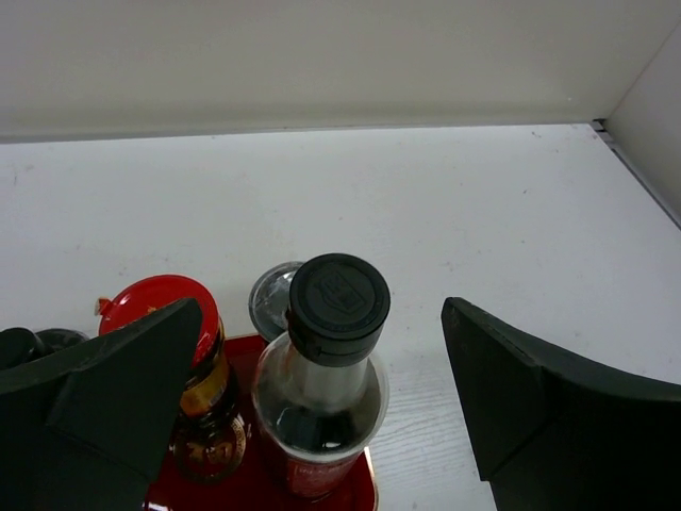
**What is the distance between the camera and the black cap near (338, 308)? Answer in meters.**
approximately 0.125 meters

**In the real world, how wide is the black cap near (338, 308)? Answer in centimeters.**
approximately 3.0 centimeters

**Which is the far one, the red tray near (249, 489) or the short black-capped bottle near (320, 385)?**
the red tray

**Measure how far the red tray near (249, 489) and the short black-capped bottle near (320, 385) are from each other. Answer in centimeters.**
approximately 20.7 centimeters

